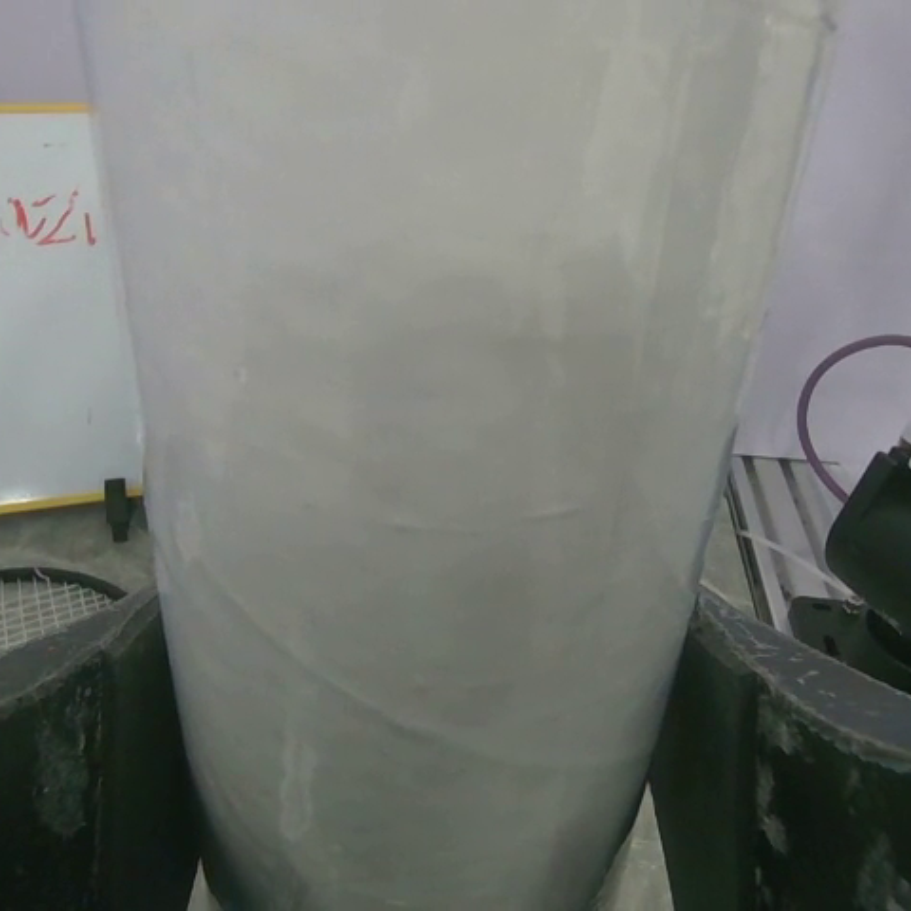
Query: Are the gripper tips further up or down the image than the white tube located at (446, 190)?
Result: down
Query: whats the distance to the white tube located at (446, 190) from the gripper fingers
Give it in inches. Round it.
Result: 4 inches
